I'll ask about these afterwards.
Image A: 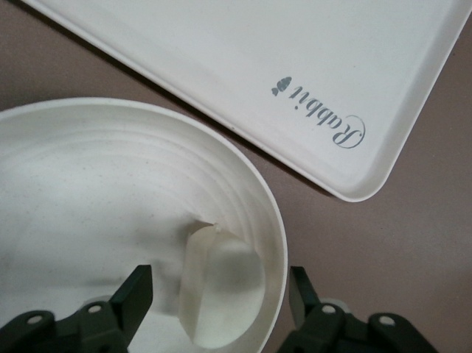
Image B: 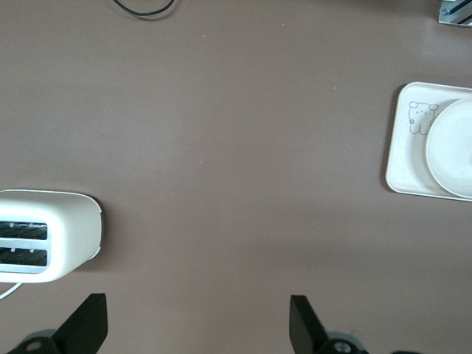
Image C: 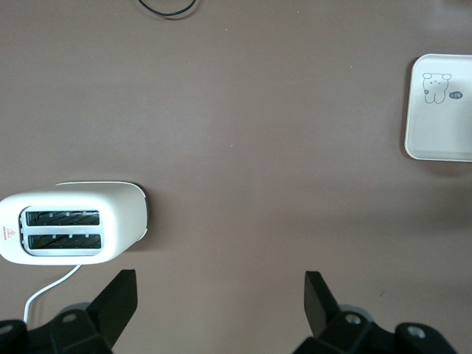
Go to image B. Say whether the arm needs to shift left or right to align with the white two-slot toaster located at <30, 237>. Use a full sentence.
With the gripper as reference, the white two-slot toaster located at <30, 237> sits to the left.
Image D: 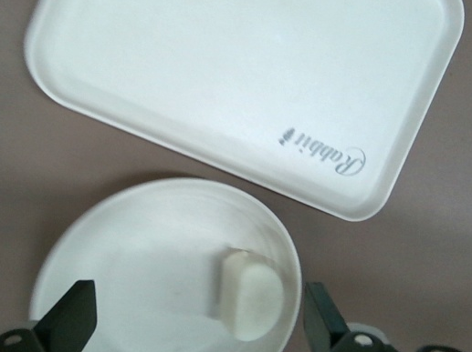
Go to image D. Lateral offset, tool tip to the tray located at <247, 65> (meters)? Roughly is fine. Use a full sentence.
The arm's lateral step to align the jaws with the tray located at <247, 65> is 0.03 m to the right.
